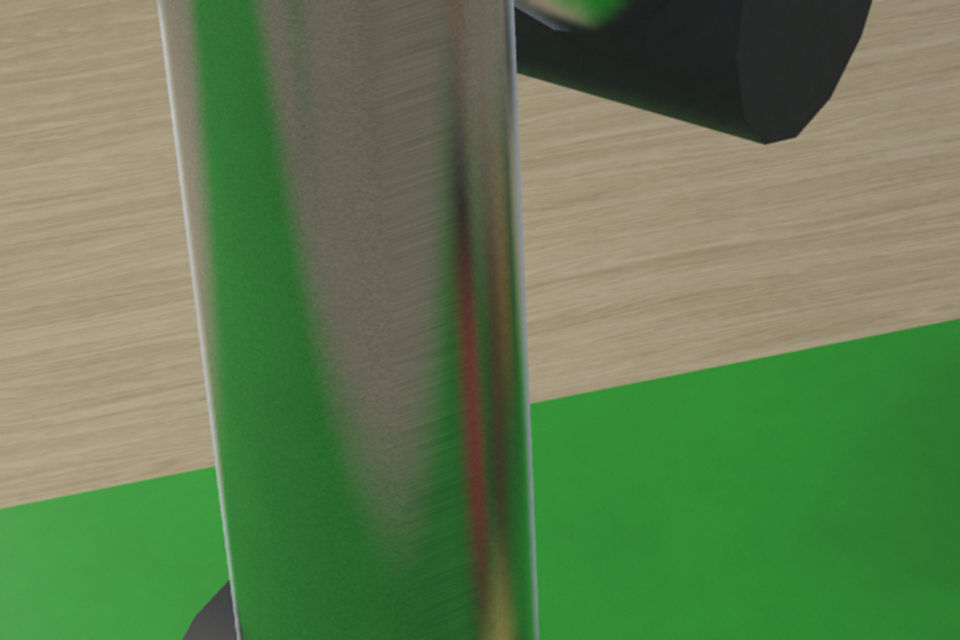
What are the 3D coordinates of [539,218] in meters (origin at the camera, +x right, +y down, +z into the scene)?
(0.046, -0.079, 2.347)

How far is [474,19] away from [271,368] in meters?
0.102

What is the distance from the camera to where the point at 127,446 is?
7.016 feet

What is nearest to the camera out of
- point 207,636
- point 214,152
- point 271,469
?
point 214,152

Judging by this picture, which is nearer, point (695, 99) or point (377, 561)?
point (377, 561)

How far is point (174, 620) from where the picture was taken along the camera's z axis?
1053mm

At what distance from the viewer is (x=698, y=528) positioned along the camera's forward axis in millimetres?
1084

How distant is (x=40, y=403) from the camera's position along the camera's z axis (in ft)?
7.154

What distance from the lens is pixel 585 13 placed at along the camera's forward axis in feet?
2.668

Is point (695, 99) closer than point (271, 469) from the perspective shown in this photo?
No

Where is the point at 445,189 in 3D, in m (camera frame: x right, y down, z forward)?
(-0.008, -0.029, 0.680)

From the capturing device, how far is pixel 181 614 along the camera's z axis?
3.464 ft

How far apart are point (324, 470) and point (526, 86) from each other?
1.792 metres

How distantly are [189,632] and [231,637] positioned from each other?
1.3 centimetres

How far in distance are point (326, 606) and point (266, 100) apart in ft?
0.496

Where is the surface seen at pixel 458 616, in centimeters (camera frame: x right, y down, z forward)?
(-0.5, 7.5, 76.0)

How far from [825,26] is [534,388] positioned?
131.0 cm

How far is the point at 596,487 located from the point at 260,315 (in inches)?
16.49

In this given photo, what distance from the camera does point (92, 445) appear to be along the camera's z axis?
2141 millimetres

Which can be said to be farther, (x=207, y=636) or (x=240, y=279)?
(x=207, y=636)

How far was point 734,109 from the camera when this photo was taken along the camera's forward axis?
33.08 inches

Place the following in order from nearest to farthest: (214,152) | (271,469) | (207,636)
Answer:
(214,152), (271,469), (207,636)

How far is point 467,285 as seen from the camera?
0.701 meters
